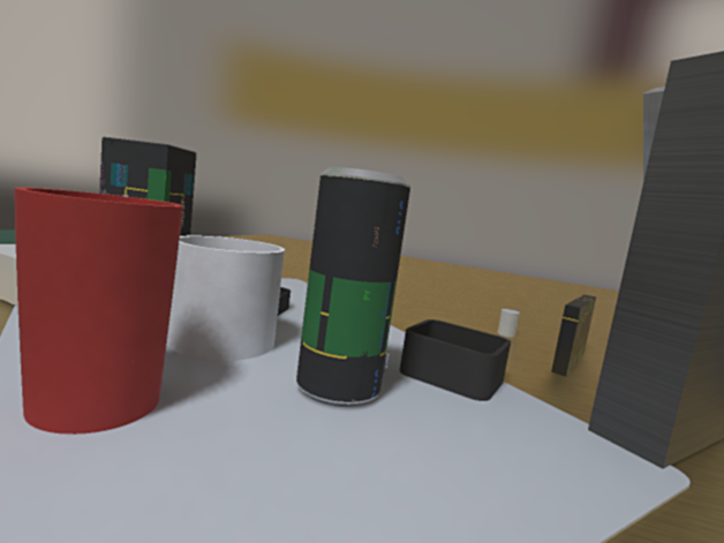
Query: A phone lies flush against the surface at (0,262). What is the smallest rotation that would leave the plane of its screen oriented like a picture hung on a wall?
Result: 0°
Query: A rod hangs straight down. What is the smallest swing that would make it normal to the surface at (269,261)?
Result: 90°
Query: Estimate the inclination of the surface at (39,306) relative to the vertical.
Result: 3°
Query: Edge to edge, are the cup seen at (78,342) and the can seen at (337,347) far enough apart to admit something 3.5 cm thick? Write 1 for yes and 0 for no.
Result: 1
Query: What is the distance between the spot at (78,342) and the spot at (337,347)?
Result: 12.1 cm
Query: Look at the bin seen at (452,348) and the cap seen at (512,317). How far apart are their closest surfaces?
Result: 13.8 cm
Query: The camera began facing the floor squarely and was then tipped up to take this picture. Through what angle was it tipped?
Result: 81°
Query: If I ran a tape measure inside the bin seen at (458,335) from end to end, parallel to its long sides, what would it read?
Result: 6.0 cm
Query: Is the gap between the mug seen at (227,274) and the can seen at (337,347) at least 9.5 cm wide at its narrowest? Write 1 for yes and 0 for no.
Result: 0
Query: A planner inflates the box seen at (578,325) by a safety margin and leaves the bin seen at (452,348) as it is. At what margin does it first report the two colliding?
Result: 6.6 cm
